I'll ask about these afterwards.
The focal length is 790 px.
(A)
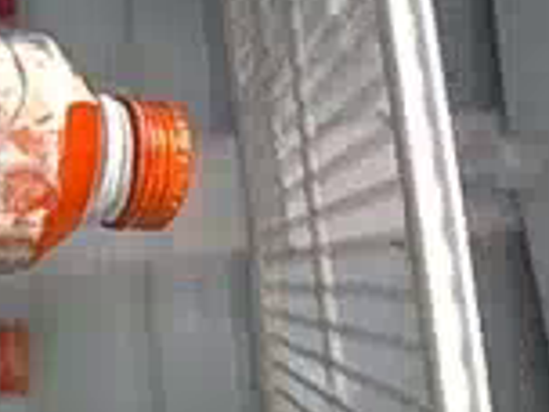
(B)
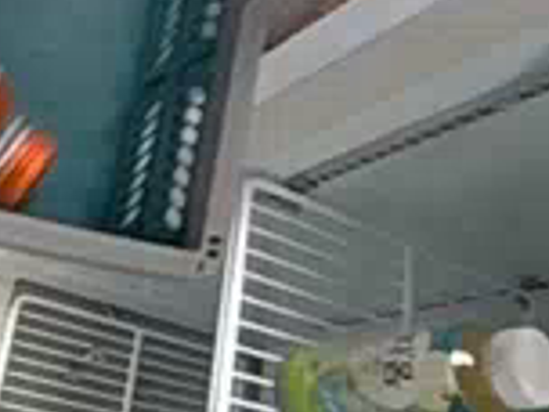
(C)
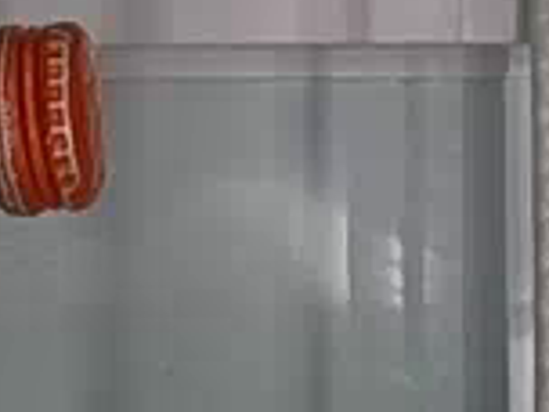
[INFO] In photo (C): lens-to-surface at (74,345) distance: 0.302 m.
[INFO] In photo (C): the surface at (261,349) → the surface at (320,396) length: 0.028 m.
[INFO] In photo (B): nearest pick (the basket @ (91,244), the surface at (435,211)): The basket @ (91,244).
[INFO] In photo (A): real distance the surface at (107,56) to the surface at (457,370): 0.417 m.
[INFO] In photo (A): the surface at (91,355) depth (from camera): 0.545 m.
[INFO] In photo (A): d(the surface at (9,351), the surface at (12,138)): 0.231 m.
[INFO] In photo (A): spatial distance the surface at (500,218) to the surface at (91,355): 0.304 m.
